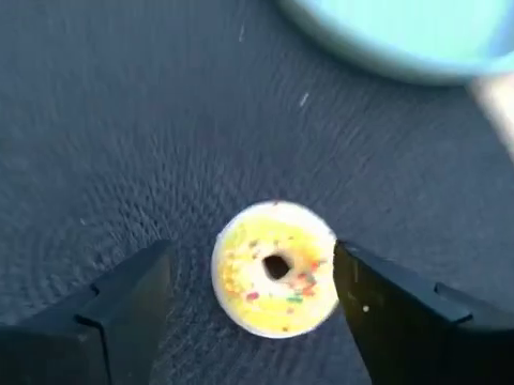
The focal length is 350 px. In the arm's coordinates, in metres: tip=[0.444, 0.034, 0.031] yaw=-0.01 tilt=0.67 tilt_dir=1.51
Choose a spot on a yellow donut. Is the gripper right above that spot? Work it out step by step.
Yellow donut: at (274, 267)
Spot straight below the gripper: (250, 257)
Gap right in the image ≈ 0.009 m
Gap up in the image ≈ -0.003 m
Image right, in the arm's axes = (cos(yaw), sin(yaw)) = (cos(-0.01), sin(-0.01)) = (1.000, -0.010)
Image up, in the arm's axes = (-sin(yaw), cos(yaw)) = (0.010, 1.000)
Move = gap right × image right + gap up × image up = 0.009 × (1.000, -0.010) + (-0.003) × (0.010, 1.000) = (0.009, -0.003) m
New position = tip + move = (0.444, 0.034) + (0.009, -0.003) = (0.453, 0.031) m
Length of the move = √(0.009² + (-0.003)²) = 0.009 m
Lined up (within 0.02 m)? 0.009 < 0.02, so yes
